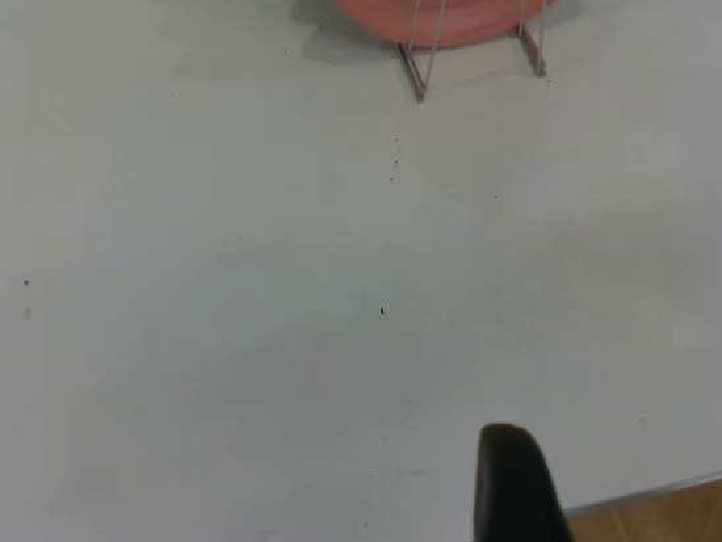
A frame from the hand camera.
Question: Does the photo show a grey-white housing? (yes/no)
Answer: No.

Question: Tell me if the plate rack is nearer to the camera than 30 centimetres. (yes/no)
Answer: No.

